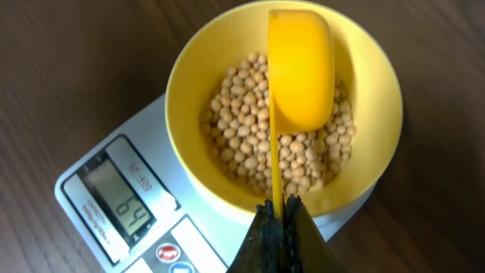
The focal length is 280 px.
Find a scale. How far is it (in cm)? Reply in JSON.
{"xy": [160, 238], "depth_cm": 17.8}
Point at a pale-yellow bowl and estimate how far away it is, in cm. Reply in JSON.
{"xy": [230, 37], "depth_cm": 16.4}
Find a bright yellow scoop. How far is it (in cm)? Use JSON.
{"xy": [302, 78], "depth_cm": 12.3}
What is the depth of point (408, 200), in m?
0.21
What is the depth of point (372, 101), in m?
0.16
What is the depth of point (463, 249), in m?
0.20
